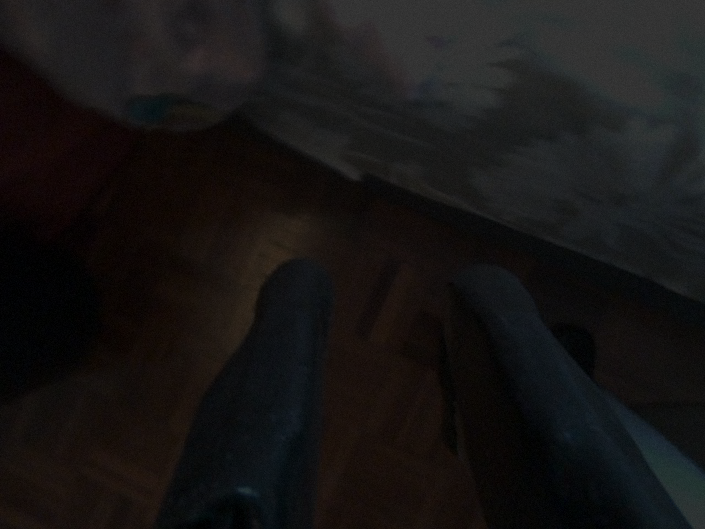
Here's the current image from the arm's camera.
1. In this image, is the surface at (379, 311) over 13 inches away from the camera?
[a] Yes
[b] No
[a] Yes
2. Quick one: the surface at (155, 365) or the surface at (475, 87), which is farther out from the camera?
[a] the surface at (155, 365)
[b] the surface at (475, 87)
[a] the surface at (155, 365)
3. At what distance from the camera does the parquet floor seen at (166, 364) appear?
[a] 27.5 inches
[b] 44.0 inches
[a] 27.5 inches
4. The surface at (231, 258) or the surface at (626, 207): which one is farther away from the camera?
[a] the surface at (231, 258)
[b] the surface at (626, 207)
[a] the surface at (231, 258)
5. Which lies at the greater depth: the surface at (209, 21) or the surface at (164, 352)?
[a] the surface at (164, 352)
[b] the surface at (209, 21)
[a] the surface at (164, 352)
